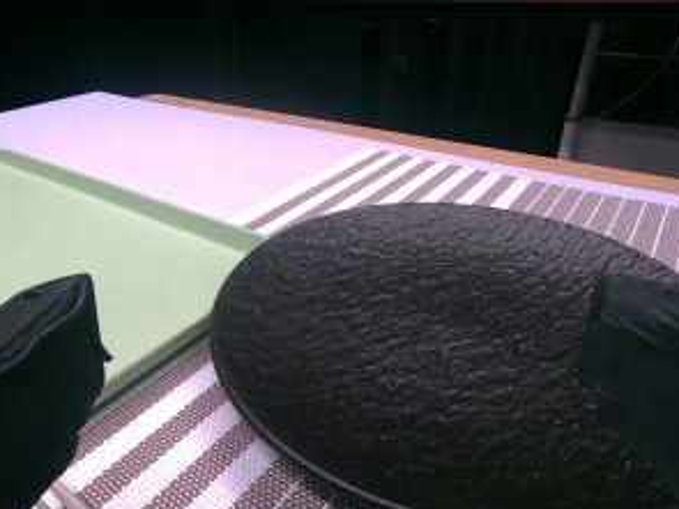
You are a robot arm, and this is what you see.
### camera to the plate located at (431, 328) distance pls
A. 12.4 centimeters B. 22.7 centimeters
B

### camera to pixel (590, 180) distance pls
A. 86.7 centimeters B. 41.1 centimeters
B

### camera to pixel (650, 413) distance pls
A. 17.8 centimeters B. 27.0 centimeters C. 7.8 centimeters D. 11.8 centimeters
C

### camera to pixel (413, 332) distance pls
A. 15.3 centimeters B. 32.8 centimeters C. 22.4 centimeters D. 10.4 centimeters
C

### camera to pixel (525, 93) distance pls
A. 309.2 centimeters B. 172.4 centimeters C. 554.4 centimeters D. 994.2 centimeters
B

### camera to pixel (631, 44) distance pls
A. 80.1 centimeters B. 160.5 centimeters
B

